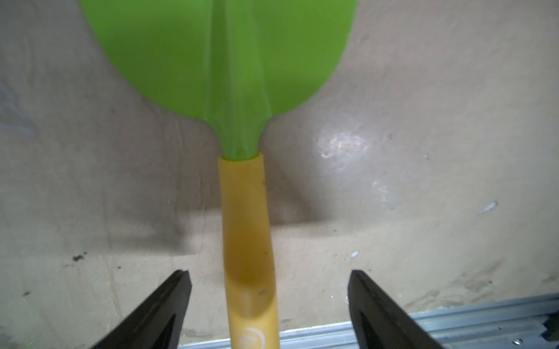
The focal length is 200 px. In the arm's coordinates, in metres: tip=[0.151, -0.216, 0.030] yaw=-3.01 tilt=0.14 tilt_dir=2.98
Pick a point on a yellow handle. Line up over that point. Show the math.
Yellow handle: at (253, 297)
Going straight down, the gripper lands at: (270, 279)
Error right in the picture ~ -0.008 m
Error up in the picture ~ 0.012 m (measured parallel to the ground, though from here the point appears below the landing spot)
Picture right, in the arm's axes = (cos(yaw), sin(yaw)) = (cos(-3.01), sin(-3.01)) = (-0.991, -0.131)
Picture up, in the arm's axes = (-sin(yaw), cos(yaw)) = (0.131, -0.991)
Move = error right * picture right + error up * picture up = -0.008 * (-0.991, -0.131) + 0.012 * (0.131, -0.991) = (0.009, -0.011) m
Target = tip + move = (0.151, -0.216) + (0.009, -0.011) = (0.160, -0.227) m
Length of the move = sqrt(0.009**2 + (-0.011)**2) = 0.014 m
Lined up before the move (within 0.02 m)? 0.014 < 0.02, so yes
